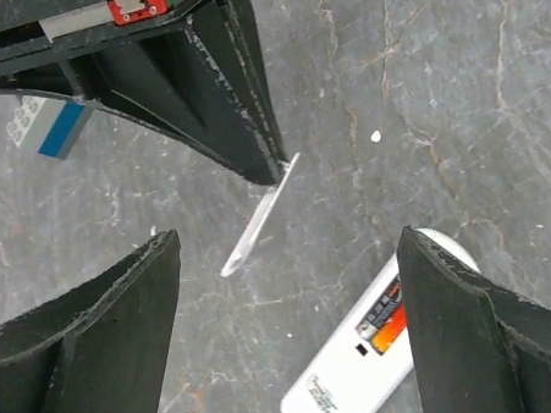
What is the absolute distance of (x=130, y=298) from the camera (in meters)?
0.104

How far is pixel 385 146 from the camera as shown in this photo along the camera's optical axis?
1.051 feet

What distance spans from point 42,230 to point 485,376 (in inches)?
20.41

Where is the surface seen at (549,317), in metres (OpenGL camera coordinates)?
(0.047, -0.019, -0.088)

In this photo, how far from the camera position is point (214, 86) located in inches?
7.55

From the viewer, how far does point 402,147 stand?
0.314 m

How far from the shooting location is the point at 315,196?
345mm

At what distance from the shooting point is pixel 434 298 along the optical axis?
11.2 centimetres

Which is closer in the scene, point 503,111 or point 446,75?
point 503,111

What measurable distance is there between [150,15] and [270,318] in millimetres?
234

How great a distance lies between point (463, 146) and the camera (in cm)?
29.1

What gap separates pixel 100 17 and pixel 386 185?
0.656 feet

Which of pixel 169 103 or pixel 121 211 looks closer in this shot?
pixel 169 103

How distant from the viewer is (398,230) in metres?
0.306

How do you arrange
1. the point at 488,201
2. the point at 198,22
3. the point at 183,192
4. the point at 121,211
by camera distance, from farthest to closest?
the point at 121,211 → the point at 183,192 → the point at 488,201 → the point at 198,22

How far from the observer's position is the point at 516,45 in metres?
0.283

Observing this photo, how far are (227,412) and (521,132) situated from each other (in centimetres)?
25.3

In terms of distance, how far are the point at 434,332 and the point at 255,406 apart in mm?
257

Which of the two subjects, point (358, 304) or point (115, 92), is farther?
point (358, 304)

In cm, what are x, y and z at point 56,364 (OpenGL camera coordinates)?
(-2.9, -2.1, -7.3)

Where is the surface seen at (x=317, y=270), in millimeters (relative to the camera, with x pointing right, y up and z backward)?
(26, -40, -334)

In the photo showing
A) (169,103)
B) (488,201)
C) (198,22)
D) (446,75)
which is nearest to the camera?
(198,22)
